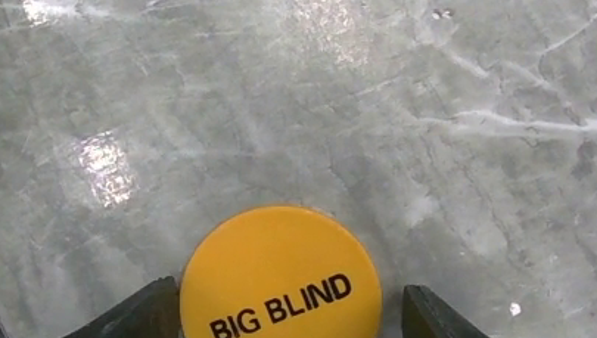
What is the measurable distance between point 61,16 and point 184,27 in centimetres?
2.8

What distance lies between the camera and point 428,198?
151 millimetres

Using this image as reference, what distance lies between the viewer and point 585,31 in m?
0.147

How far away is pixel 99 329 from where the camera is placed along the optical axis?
108 mm

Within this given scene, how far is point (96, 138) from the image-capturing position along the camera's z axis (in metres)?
0.150

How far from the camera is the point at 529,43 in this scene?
14.8cm

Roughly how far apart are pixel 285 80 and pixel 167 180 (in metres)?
0.036

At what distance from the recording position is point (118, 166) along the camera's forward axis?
0.494 ft

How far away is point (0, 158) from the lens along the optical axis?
0.151m

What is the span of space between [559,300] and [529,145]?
0.039 metres

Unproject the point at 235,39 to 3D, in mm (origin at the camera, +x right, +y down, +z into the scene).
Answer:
(-14, -29, 148)

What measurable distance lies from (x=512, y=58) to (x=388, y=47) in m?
0.029

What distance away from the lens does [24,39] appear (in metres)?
0.149

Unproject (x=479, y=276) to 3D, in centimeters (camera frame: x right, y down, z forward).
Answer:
(4.4, 2.6, 15.2)

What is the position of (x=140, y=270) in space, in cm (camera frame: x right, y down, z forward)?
(-3.8, 2.5, 15.3)

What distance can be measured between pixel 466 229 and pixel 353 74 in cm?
4.5

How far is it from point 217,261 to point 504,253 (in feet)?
0.225

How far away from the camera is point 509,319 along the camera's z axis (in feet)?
0.501
